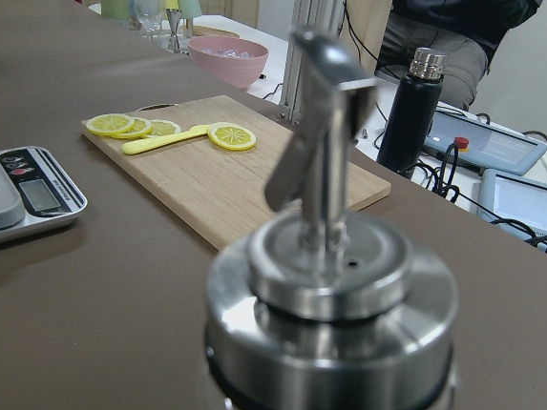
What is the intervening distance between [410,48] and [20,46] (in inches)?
45.02

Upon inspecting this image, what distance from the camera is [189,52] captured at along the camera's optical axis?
1.020 metres

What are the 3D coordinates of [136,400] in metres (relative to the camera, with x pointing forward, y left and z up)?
(0.280, 0.087, -0.125)

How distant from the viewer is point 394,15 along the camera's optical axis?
4.952 feet

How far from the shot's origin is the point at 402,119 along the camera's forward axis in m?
0.738

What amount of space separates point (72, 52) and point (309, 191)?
0.843m

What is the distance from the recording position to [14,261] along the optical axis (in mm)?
369

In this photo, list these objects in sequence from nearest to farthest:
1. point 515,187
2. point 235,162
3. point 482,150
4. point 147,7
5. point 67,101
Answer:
1. point 235,162
2. point 67,101
3. point 515,187
4. point 482,150
5. point 147,7

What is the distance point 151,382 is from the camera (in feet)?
0.959

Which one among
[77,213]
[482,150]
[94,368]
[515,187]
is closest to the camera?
[94,368]

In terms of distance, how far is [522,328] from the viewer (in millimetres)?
377

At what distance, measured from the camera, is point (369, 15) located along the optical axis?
1.245 meters

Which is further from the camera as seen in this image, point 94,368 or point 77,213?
point 77,213

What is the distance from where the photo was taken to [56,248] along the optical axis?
0.389 m

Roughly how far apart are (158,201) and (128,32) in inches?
27.52

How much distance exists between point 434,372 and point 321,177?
0.080 meters

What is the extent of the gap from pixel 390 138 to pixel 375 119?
0.294 m

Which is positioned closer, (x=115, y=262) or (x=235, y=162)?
(x=115, y=262)

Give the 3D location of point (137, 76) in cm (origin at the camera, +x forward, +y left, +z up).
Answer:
(78.0, 23.7, 22.5)

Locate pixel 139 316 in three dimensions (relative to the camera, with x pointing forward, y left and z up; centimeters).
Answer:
(33.8, 10.2, -8.5)

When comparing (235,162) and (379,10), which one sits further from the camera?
(379,10)

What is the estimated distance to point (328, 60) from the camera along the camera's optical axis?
14.2 cm

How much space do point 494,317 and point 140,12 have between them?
1.152 m
